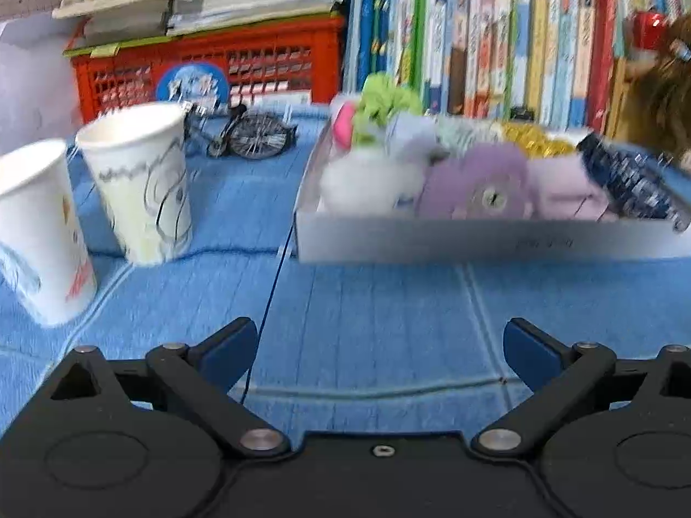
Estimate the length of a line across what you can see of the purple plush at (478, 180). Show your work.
Actual size ≈ 6.9 cm
Opposite edges: (426, 180), (528, 180)
Size in the image = 528 - 426 = 102 px
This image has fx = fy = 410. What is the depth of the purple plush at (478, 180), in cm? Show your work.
Distance = focal length * actual size / size in the image = 410 * 6.9 / 102 = 27.7 cm
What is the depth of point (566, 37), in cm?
47.6
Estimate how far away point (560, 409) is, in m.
0.066
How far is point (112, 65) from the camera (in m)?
0.420
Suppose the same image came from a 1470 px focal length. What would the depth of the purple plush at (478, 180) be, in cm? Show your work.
Distance = focal length * actual size / size in the image = 1470 * 6.9 / 102 = 99.4 cm
